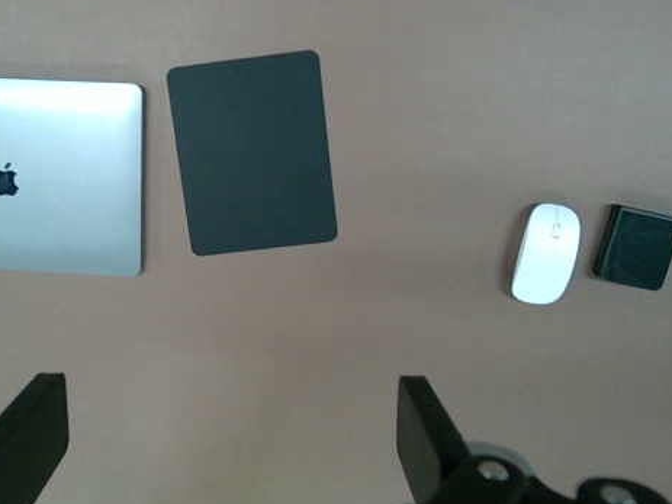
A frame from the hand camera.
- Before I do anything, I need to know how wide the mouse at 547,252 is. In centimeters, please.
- around 5.9cm
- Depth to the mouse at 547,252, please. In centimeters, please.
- around 59.8cm
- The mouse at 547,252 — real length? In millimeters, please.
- around 109mm
